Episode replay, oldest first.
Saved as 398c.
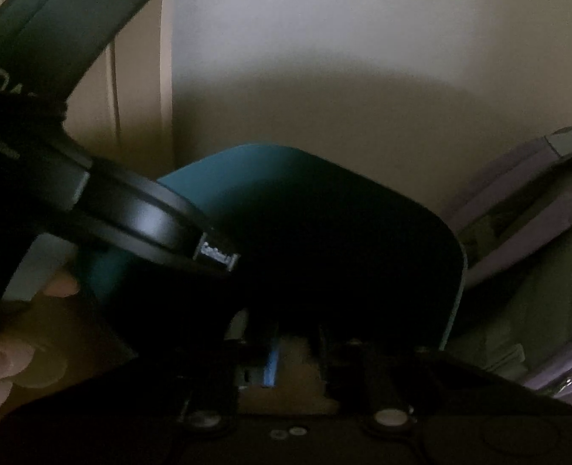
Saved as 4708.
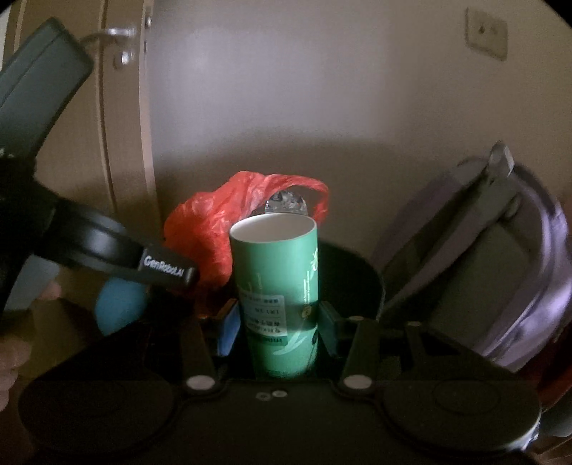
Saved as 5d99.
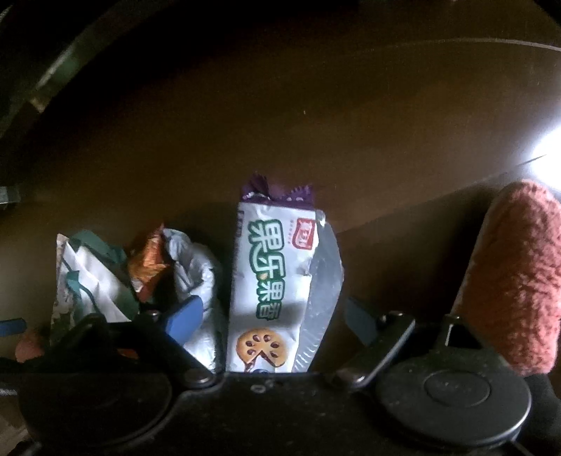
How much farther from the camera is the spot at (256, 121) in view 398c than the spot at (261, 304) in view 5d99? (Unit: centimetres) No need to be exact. 42 centimeters
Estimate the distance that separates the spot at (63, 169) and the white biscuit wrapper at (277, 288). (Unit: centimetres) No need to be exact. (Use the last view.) 30 centimeters
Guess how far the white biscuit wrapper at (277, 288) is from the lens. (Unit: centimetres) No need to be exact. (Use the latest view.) 16 centimeters
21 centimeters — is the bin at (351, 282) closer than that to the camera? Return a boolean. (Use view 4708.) False
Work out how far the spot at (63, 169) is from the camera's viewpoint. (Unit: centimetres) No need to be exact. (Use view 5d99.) 24 centimeters
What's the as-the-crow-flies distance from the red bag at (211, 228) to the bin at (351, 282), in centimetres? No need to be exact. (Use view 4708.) 16 centimeters
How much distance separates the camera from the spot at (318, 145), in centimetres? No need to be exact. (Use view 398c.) 55 centimeters
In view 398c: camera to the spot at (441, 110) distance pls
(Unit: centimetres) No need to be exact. 41 centimeters
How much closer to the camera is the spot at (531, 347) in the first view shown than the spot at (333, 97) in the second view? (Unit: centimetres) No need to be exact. 23 centimeters
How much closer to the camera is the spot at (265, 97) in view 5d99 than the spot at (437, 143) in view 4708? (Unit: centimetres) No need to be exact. 20 centimeters
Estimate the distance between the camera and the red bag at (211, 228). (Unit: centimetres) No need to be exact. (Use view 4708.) 21 centimeters
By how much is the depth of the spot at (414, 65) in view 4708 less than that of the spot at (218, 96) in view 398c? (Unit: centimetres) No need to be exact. 24 centimeters
